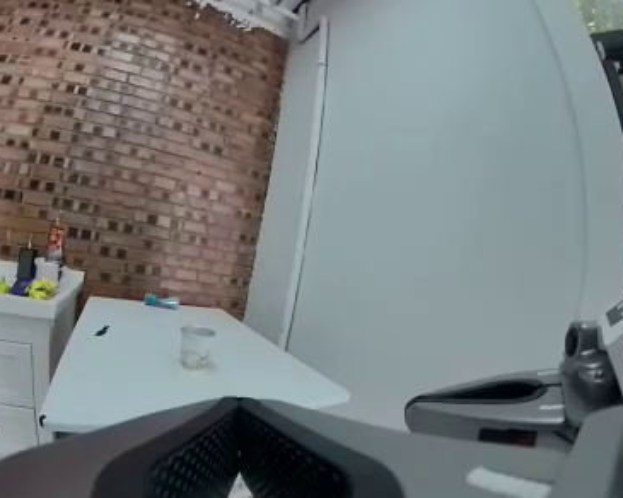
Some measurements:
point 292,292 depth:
40.5 in
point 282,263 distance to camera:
45.3 in
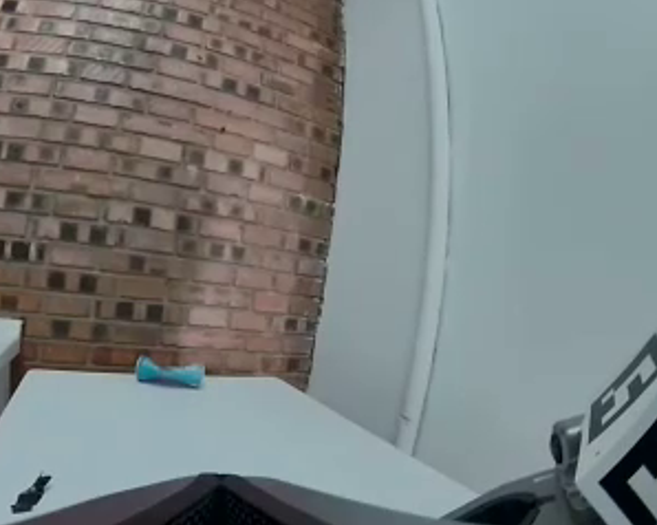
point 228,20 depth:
34.2 in
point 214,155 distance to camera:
32.9 in
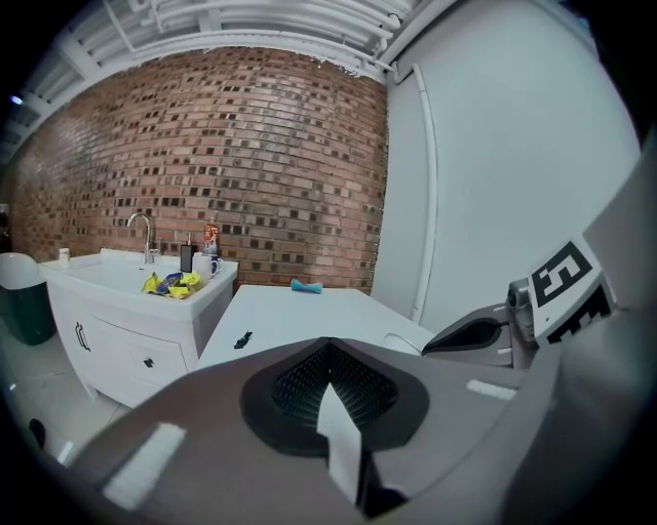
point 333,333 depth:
14.6 in
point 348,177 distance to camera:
33.9 in
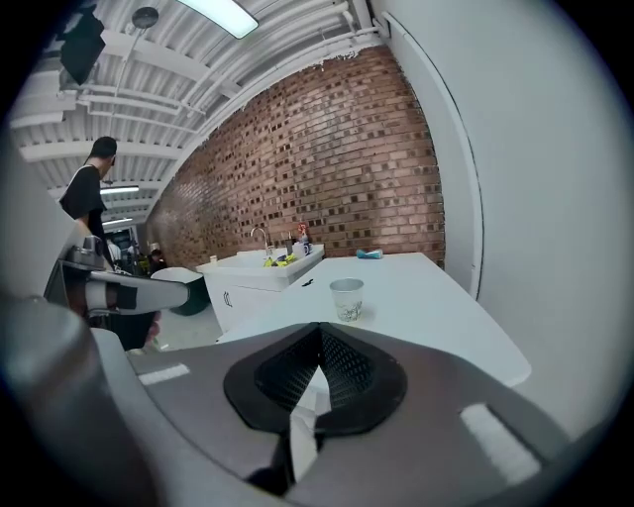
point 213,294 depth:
43.9 in
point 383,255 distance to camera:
32.3 in
